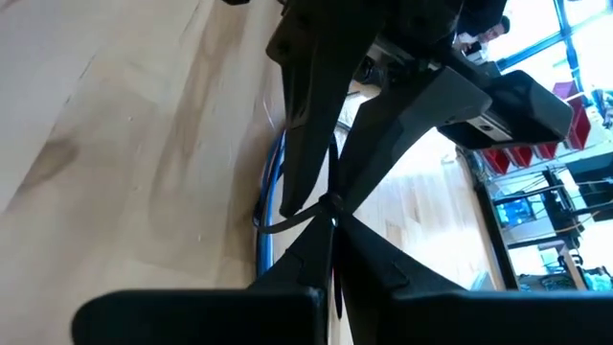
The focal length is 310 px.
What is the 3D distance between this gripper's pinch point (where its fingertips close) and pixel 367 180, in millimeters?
23

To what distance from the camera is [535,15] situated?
2.832 m

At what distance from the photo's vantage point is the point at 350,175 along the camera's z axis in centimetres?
12.3

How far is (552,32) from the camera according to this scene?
2.814m

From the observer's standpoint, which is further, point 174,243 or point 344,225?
point 174,243

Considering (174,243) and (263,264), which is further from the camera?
(263,264)

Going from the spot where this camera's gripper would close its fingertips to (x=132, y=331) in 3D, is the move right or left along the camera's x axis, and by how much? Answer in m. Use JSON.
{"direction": "left", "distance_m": 0.030}

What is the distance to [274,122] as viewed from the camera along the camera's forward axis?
0.242 m

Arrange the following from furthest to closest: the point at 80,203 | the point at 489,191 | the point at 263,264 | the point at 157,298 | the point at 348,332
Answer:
the point at 489,191 → the point at 348,332 → the point at 263,264 → the point at 80,203 → the point at 157,298

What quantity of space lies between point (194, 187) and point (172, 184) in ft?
0.040

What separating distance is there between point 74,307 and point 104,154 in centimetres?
6.5

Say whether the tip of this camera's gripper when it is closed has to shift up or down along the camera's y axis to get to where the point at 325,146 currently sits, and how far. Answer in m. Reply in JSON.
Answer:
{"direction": "up", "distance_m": 0.029}

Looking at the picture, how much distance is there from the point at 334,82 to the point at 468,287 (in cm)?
41.8

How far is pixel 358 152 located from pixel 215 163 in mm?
96

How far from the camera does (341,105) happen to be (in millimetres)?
113

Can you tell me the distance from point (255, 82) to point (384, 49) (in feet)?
0.438

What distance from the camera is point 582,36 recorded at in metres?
2.719

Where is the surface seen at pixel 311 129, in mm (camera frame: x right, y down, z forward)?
(2, -16, 113)

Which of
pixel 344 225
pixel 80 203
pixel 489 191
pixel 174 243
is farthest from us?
pixel 489 191

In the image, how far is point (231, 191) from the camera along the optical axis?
0.612ft

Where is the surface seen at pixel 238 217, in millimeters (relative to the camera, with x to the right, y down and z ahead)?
(-40, 25, 183)

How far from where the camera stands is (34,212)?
115 mm

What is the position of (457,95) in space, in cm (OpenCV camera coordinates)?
(5.8, -3.0, 11.9)

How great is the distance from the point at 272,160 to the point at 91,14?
13.2 cm

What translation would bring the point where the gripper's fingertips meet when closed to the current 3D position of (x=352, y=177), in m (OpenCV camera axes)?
(0.008, -0.017, 0.012)

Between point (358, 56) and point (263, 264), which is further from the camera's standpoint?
point (263, 264)

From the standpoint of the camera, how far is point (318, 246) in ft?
0.247
